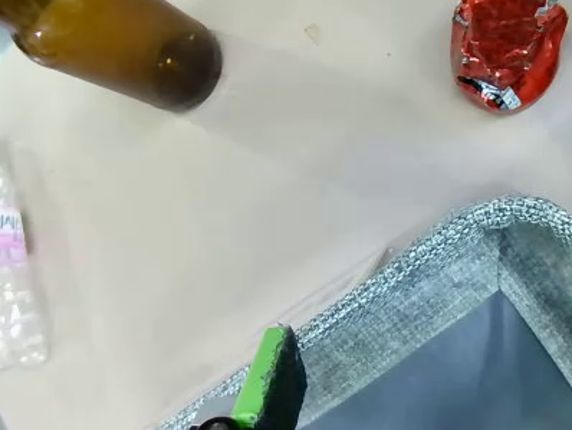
distance from camera to the spot at (443, 419)? In millimetres, please.
Answer: 223 millimeters
Tell me: the spot at (417, 58) or the spot at (115, 183), which is nearer the camera?
Answer: the spot at (417, 58)
What's the camera's distance to the spot at (308, 58)? In millimetres, please.
Answer: 267 millimeters
